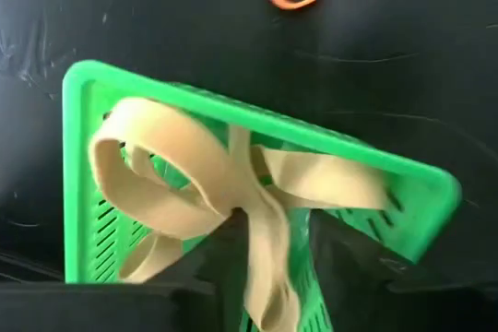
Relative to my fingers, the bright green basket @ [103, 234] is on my left.
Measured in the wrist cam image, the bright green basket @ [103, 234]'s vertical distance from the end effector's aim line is 0.9 cm down.
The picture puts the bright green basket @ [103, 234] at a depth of 11.8 cm.
